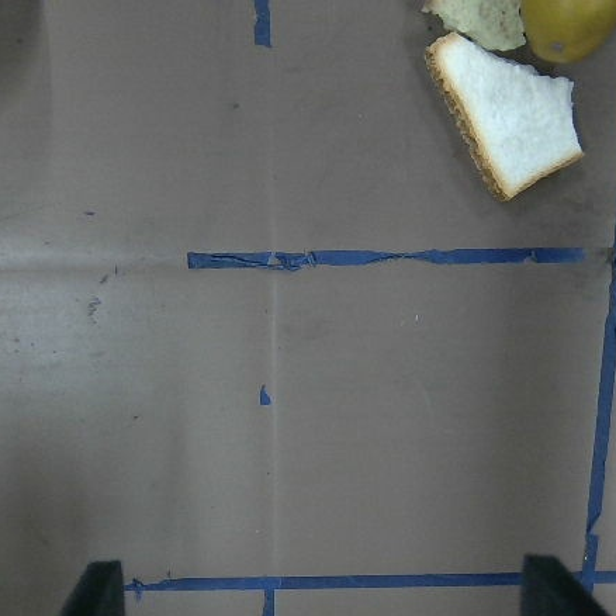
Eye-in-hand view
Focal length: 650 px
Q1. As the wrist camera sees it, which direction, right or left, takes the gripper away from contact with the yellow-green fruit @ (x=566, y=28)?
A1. Left

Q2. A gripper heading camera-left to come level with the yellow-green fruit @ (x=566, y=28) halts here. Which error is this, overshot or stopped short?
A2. Overshot

